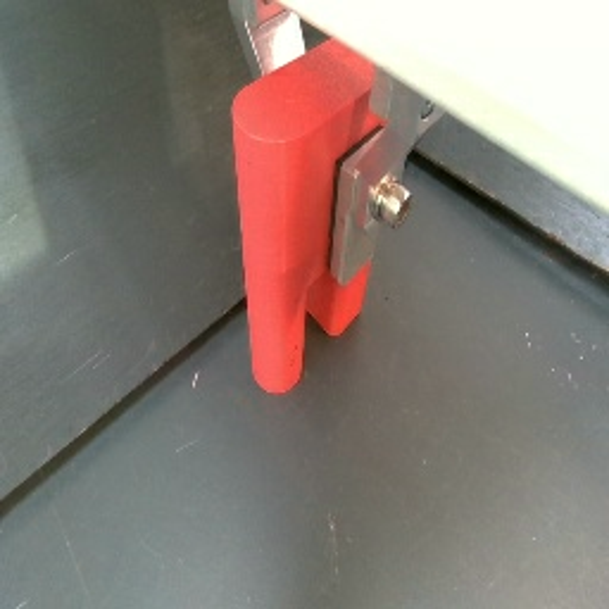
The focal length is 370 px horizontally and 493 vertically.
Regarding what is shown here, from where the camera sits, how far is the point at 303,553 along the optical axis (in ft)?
0.458

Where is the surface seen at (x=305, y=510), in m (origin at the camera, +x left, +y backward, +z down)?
(-0.003, -0.147, 0.060)

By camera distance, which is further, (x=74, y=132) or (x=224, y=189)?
(x=224, y=189)

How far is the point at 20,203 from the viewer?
0.143 meters

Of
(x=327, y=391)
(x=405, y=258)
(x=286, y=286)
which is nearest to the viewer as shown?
(x=286, y=286)

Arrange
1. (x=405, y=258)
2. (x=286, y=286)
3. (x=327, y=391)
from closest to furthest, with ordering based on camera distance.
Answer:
(x=286, y=286) → (x=327, y=391) → (x=405, y=258)

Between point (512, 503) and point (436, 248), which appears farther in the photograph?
point (436, 248)

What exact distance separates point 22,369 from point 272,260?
104mm

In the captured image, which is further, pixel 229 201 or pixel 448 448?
pixel 229 201

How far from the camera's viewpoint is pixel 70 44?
152 millimetres

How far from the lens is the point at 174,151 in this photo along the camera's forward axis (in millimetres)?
173

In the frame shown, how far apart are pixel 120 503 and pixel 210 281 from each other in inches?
3.20

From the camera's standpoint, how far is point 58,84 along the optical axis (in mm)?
150

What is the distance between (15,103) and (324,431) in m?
0.158

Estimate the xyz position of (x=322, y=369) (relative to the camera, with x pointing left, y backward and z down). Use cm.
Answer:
(-1.2, -17.9, 2.3)

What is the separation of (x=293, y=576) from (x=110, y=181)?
5.56 inches

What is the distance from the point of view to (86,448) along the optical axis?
16.0cm

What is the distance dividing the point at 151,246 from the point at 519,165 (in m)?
0.210

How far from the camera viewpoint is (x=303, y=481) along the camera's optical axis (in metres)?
0.153

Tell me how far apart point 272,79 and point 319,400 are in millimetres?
103

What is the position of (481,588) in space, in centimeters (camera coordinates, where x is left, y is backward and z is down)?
(-6.6, -13.3, 7.6)

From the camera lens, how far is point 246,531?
14.3 cm

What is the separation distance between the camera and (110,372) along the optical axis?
0.159 m
